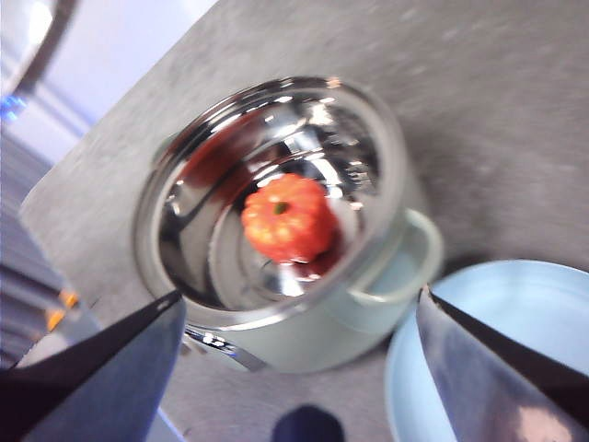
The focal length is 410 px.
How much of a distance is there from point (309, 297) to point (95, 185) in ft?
1.755

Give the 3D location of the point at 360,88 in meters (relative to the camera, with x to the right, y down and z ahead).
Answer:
(0.046, -0.104, 0.330)

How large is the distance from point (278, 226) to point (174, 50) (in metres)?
0.615

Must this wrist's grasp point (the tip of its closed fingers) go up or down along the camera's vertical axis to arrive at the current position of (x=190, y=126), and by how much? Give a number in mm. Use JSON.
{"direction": "up", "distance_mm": 111}

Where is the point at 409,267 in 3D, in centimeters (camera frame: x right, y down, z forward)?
(7.5, 3.3, 28.8)

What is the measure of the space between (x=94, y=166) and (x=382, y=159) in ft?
1.862

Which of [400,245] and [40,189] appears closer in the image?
[400,245]

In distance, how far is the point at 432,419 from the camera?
319mm

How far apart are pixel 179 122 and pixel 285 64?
19.1cm

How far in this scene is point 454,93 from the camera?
47.3cm

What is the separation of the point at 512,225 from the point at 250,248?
9.54 inches

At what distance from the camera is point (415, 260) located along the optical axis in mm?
289

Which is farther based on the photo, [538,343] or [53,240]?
[53,240]

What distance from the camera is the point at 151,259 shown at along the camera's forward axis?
0.335 m

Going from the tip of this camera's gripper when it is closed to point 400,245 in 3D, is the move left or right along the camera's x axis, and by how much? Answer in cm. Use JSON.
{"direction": "right", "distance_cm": 6.7}

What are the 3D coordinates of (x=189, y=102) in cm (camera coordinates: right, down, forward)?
(-18.5, -19.2, 68.3)

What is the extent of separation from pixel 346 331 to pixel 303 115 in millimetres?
195

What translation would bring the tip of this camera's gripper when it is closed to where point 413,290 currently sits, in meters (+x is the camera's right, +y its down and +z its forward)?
(0.069, 0.018, 0.122)

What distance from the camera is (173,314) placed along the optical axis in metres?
0.124

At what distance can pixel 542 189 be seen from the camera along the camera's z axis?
0.377m

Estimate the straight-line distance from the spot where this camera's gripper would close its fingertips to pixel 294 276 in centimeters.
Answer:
24.2

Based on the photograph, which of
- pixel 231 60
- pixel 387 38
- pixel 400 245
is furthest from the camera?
pixel 231 60

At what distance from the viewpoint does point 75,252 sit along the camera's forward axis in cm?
59.7

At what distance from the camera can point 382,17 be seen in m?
0.597

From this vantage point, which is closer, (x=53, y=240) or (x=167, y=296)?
(x=167, y=296)

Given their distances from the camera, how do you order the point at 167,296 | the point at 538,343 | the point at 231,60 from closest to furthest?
the point at 167,296 < the point at 538,343 < the point at 231,60

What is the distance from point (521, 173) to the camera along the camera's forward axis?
39.2 cm
